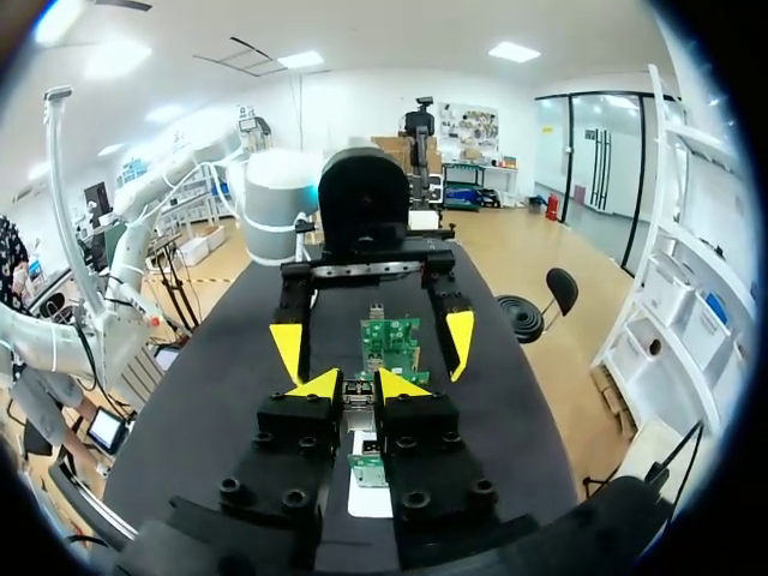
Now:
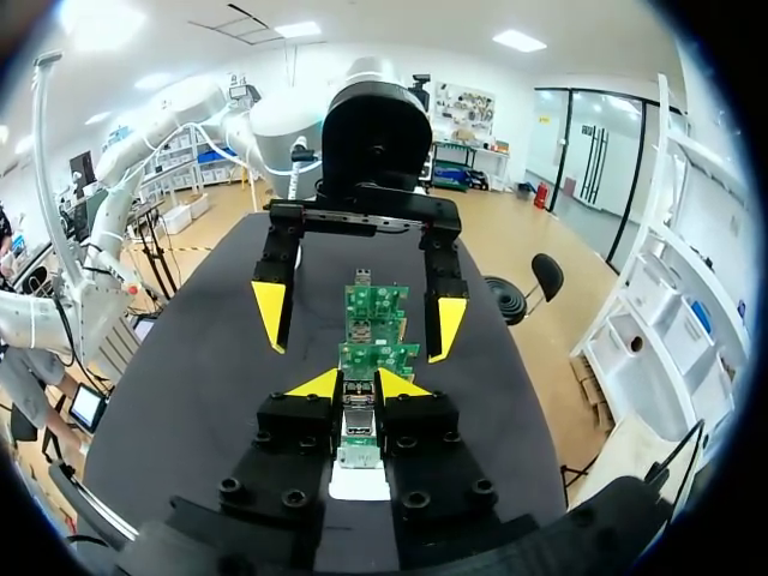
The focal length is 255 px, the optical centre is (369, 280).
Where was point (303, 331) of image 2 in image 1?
[322, 363]
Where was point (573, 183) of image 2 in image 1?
[582, 190]
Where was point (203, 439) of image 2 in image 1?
[227, 462]
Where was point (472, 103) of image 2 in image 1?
[476, 121]
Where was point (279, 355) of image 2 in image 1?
hidden
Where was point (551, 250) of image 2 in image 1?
[565, 262]
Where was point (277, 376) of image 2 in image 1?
hidden
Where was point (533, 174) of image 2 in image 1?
[542, 186]
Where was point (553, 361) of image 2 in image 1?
[574, 374]
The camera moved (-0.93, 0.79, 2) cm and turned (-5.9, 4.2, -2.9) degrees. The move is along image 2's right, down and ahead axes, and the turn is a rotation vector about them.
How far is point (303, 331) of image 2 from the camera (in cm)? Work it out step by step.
In image 1: (322, 363)
Lens distortion: small
Corrected for the turn = (322, 363) rotated by (5.9, -4.2, 2.9) degrees = (300, 333)
Disparity in x = 300 − 303 = -3 px, too small to triangulate
Depth by eye ≈ 39.5 cm
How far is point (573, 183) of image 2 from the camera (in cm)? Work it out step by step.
In image 1: (582, 190)
Lens distortion: too large to triangulate
Depth by eye ≈ 287.1 cm
